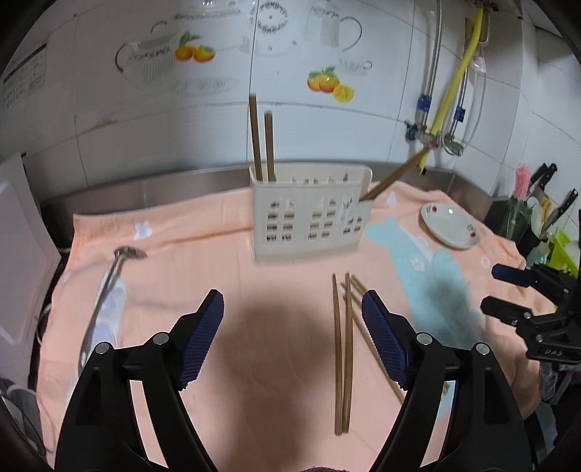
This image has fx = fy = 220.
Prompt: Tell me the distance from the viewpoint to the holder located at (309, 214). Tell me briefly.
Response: The camera sees the holder located at (309, 214) at a depth of 30.9 cm.

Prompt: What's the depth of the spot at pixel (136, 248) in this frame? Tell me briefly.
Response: The depth of the spot at pixel (136, 248) is 32.6 cm.

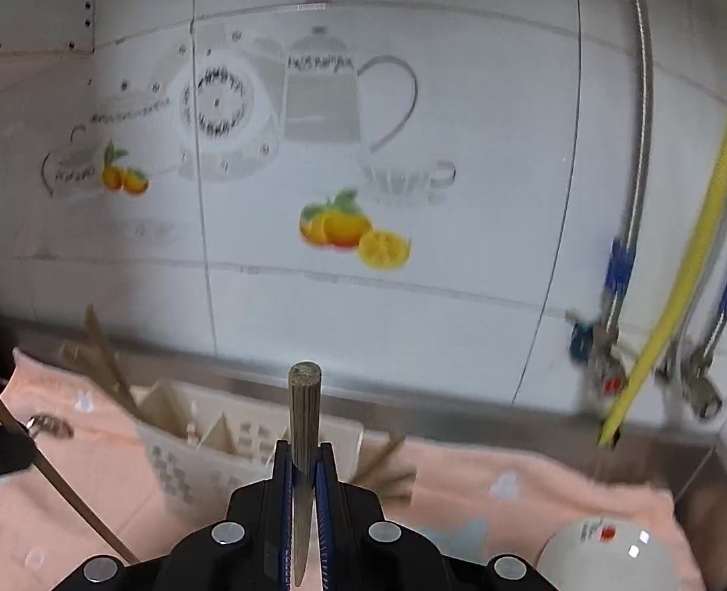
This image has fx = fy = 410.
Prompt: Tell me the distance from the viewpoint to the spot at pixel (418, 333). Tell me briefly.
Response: The camera sees the spot at pixel (418, 333) at a depth of 39.0 cm.

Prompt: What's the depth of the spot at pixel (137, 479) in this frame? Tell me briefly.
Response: The depth of the spot at pixel (137, 479) is 38.2 cm.

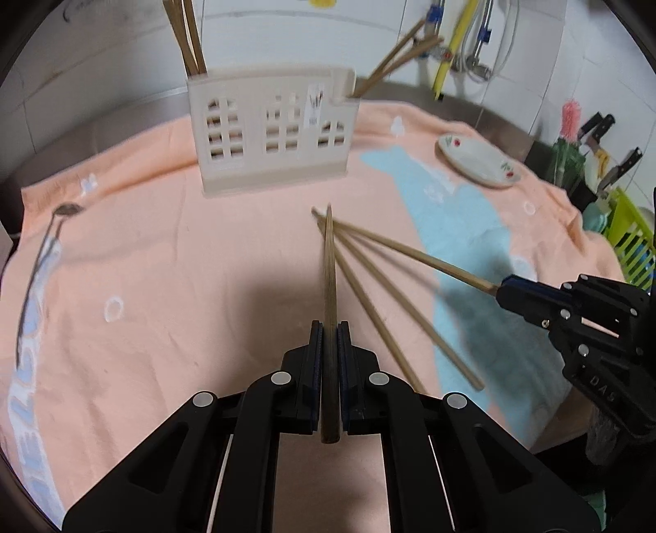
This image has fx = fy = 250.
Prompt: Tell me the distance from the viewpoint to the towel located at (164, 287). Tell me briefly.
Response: The camera sees the towel located at (164, 287) at a depth of 18.4 cm.

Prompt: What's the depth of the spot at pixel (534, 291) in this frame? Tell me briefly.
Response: The depth of the spot at pixel (534, 291) is 11.7 cm.

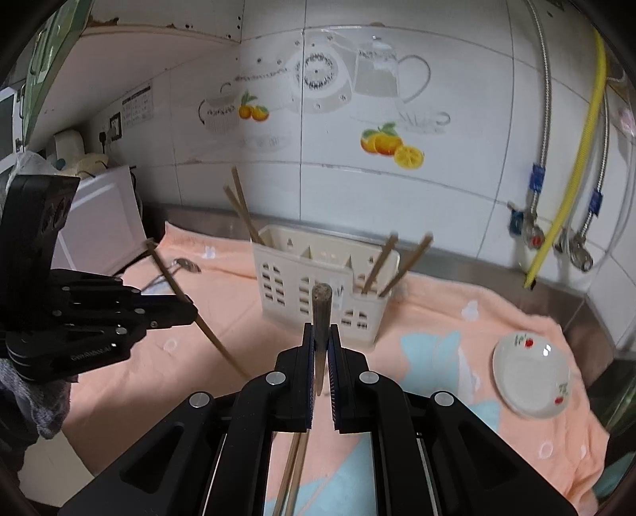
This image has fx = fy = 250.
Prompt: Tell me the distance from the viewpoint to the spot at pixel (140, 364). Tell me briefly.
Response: The camera sees the spot at pixel (140, 364) at a depth of 29.1 cm.

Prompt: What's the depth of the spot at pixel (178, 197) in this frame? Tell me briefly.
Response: The depth of the spot at pixel (178, 197) is 52.8 cm.

